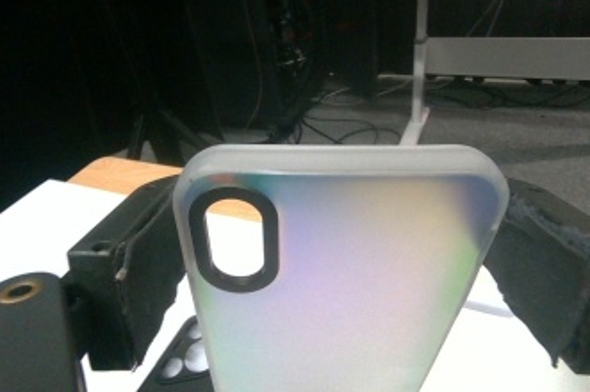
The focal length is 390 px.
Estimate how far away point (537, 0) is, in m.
1.472
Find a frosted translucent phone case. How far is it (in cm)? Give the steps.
Pixel: (330, 325)
Opposite edges: (188, 269), (476, 269)
Span in the image = 476 - 188 = 288 px
Actual span ≈ 6.0 cm
Depth = focal length × actual span / span in the image = 390 × 6.0 / 288 = 8.1 cm
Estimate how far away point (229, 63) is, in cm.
153.5
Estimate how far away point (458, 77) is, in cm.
202.7
